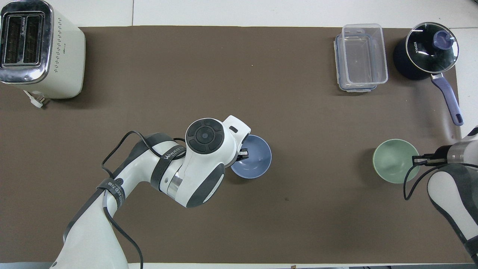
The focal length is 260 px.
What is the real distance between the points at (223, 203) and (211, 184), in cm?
37.6
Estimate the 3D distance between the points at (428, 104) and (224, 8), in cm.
77.8
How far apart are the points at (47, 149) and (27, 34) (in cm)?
35.8
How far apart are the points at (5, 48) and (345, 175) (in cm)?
107.8
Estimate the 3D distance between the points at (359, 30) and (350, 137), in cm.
37.7
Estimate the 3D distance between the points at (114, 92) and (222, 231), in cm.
59.2
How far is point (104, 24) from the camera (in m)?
0.91
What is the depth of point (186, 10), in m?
0.91
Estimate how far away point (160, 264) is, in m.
0.81
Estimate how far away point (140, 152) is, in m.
0.49
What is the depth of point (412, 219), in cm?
82.6
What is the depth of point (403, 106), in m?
0.88
